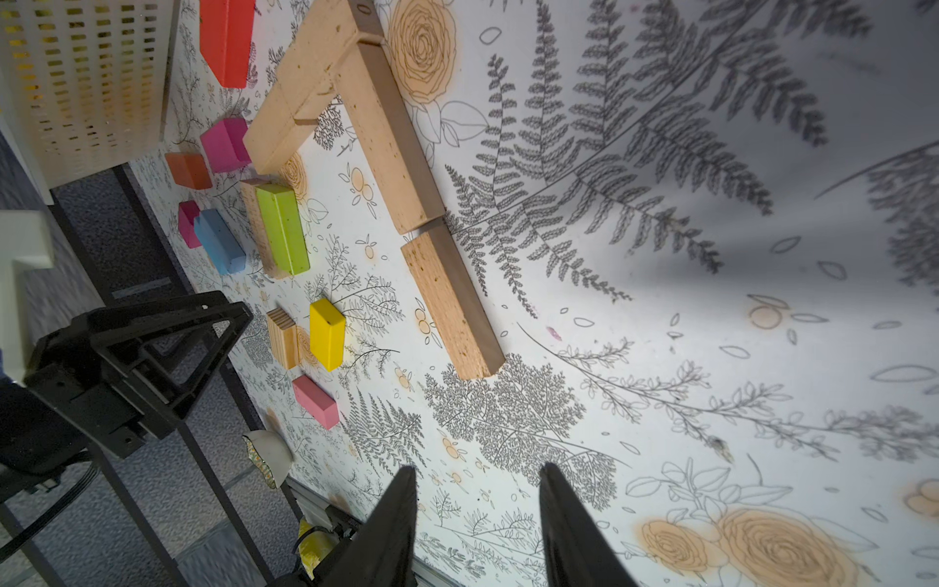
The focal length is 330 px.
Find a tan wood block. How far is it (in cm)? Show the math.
Location: (432, 255)
Edges: (422, 234), (486, 376)
Size in pixels = sqrt((486 - 422)**2 + (376 - 234)**2) = 156 px
Actual size ~ 7.4 cm
Depth = focal length * actual size / size in pixels = 330 * 7.4 / 156 = 15.7 cm
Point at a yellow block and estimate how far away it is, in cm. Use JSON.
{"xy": [327, 323], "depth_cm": 25.9}
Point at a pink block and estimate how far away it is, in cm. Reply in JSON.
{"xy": [223, 139], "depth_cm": 25.1}
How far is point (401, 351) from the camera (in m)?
0.236
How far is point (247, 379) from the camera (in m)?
0.553
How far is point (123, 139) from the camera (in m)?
0.323
